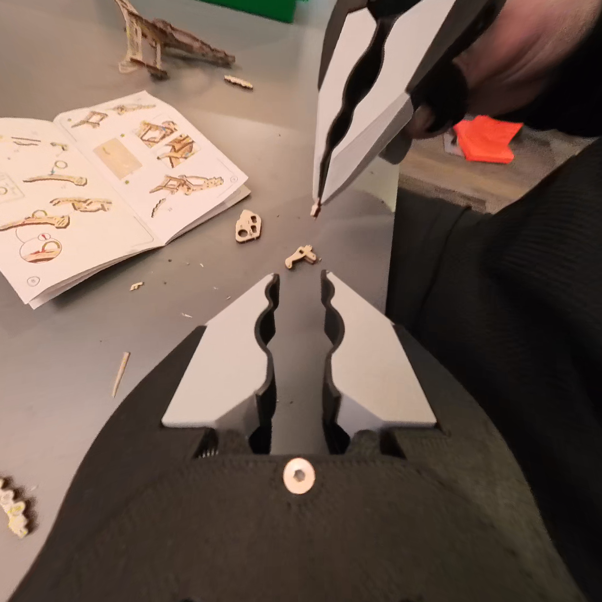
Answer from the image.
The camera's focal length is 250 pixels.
Need to know the nearer one: the open instruction booklet located at 97,182 or the toothed strip located at 239,81.

The open instruction booklet sits closer.

Work out how far the peg located at 315,209 is from the camera's viewpoint.

It's about 15.4 centimetres away.

In this photo, does the grey table located at 81,342 lie less than 30 centimetres from the point the shot was taken from? Write 1 for yes and 0 for no.

1

Give me the range from the camera to the partly built wooden model located at 178,39.

About 25.9 centimetres from the camera.

How far does the camera sit from the point at 332,53?

The point at 332,53 sits about 14.7 centimetres away.

Based on this photo, what's the distance between the toothed strip located at 239,81 and the toothpick located at 120,373?

Best guess: 31.4 centimetres.

Check whether the distance from the camera to the toothpick located at 120,373 is below 8.3 centimetres. Write 1 for yes and 0 for no.

0

